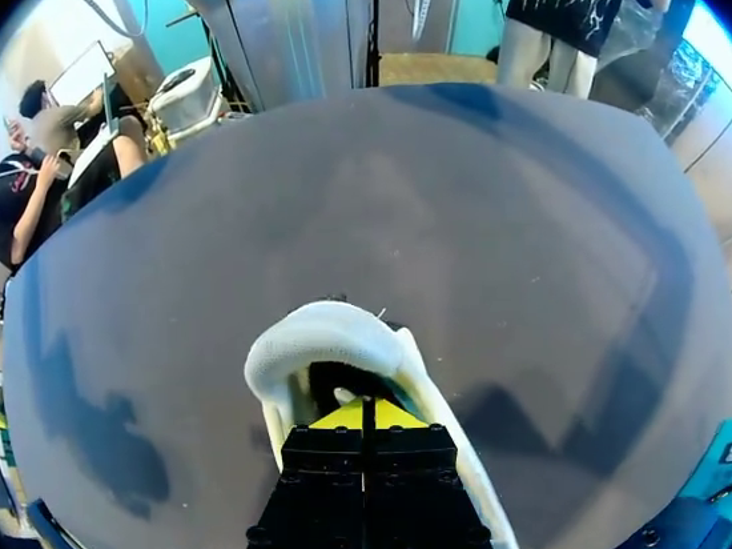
Need to know if the spot at (165, 340) is further from the camera than the spot at (517, 171).
No.
What's the depth to the spot at (365, 253)?
21.5 cm.
Report the point-to-point distance between the spot at (365, 253) and the spot at (141, 253).
23.5 cm.
Say how far the spot at (517, 171) is from the spot at (457, 333).
18.2 cm.
